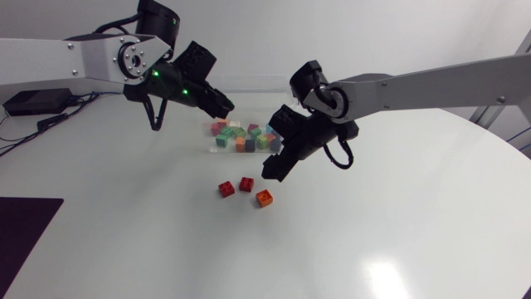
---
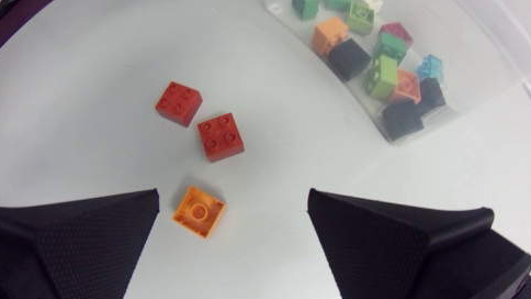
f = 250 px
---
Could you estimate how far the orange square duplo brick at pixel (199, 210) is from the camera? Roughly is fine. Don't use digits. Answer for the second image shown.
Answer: One hundred eighty-nine millimetres
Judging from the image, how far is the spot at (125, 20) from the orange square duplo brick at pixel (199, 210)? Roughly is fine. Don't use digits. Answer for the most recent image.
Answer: Two hundred seventy-nine millimetres
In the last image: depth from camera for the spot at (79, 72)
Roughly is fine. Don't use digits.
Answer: Two hundred forty-four millimetres
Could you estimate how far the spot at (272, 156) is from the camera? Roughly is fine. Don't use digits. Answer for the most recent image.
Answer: Two hundred twenty millimetres
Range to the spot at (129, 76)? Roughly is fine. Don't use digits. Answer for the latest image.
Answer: Two hundred forty-three millimetres
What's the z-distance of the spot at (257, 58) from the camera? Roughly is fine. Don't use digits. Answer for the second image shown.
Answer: Two hundred fifty-two millimetres
